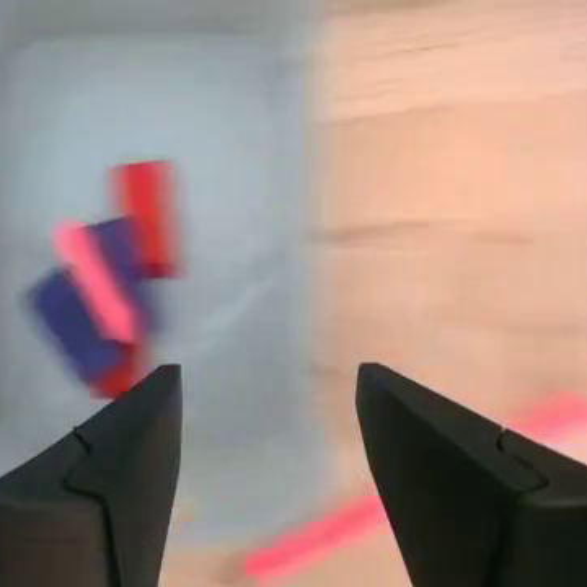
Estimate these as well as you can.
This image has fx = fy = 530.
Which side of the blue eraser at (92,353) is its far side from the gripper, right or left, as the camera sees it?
left
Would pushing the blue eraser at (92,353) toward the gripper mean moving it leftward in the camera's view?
no
